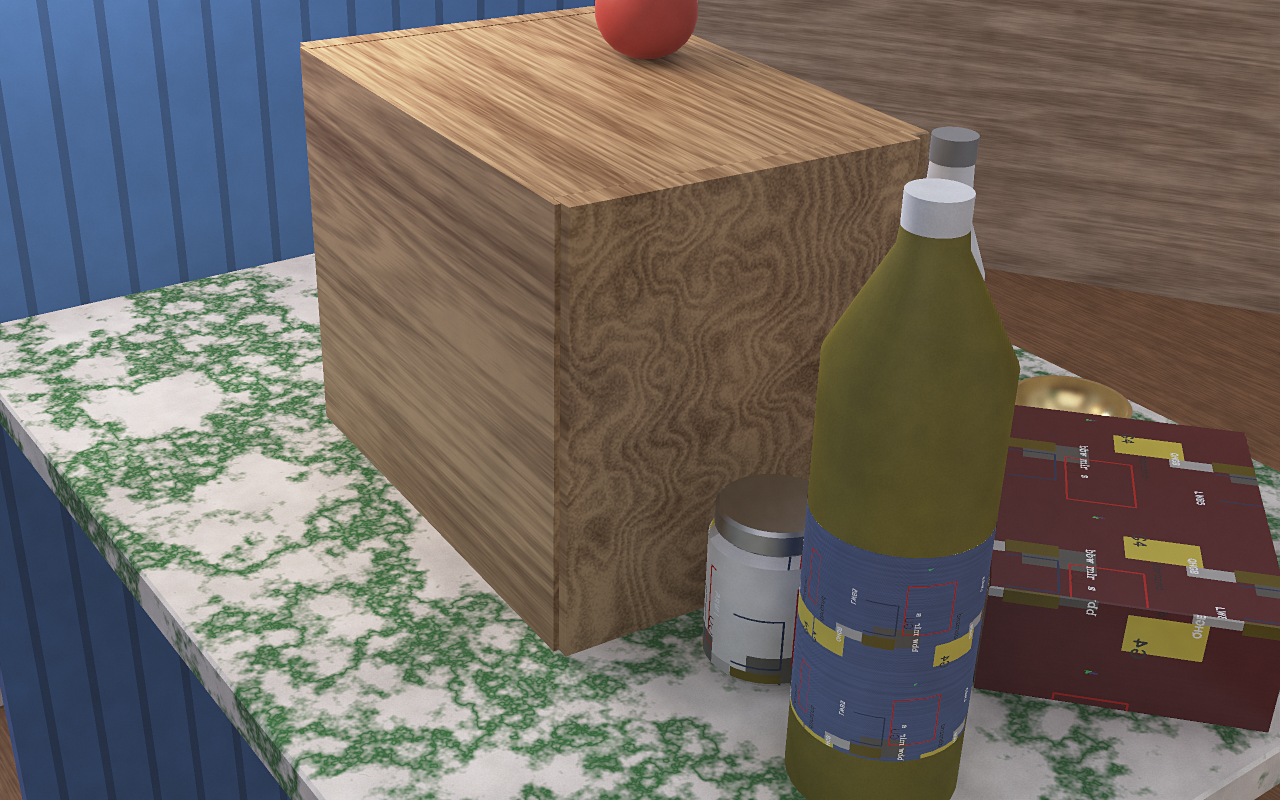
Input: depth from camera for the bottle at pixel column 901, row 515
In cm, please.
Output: About 69.4 cm from the camera.
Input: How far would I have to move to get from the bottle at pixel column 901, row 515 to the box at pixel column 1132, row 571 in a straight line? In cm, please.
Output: 22.7 cm or so.
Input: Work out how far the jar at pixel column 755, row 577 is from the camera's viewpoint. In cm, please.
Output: 83.3 cm, roughly.
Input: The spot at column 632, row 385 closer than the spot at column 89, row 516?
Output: yes
